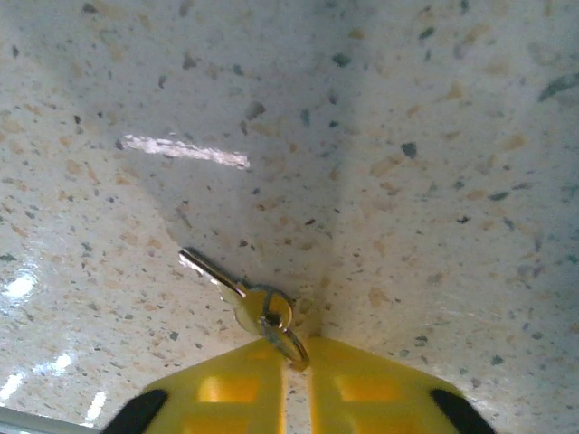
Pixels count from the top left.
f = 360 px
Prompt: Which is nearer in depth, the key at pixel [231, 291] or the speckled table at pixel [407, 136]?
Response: The speckled table

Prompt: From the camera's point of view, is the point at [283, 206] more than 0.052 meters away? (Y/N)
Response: Y

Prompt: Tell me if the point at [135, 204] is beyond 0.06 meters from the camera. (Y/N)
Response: Y

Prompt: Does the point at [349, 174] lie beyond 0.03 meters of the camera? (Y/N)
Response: Y

